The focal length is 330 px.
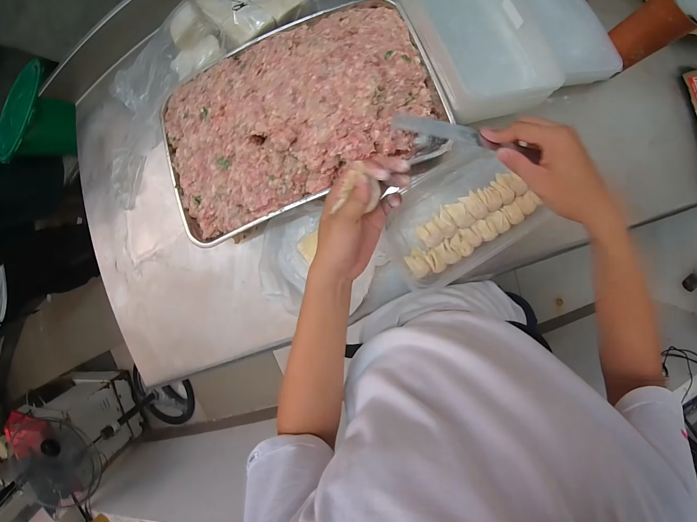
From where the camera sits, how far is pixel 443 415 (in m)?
0.262

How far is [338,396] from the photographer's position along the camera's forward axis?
39.8 cm

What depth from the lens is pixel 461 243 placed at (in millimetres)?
527

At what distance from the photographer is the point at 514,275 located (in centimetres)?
133.8

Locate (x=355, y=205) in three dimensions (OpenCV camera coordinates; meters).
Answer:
(0.006, -0.055, 0.333)

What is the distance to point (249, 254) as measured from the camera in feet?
2.009

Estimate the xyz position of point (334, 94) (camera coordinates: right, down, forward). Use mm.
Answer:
(-28, -254, 461)

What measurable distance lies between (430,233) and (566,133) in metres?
0.309

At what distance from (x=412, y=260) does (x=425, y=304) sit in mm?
94

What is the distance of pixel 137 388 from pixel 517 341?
2112 millimetres

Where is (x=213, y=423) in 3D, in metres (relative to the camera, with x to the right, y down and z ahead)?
(-0.764, 0.849, 1.552)

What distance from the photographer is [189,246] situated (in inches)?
24.50

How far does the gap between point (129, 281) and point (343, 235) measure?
59.5 centimetres

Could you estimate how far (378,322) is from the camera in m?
0.515

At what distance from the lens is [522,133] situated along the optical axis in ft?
0.884

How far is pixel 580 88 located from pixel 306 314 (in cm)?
64.6

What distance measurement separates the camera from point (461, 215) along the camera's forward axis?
52.7cm

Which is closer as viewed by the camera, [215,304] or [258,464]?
[258,464]

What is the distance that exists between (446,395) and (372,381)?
11.4cm
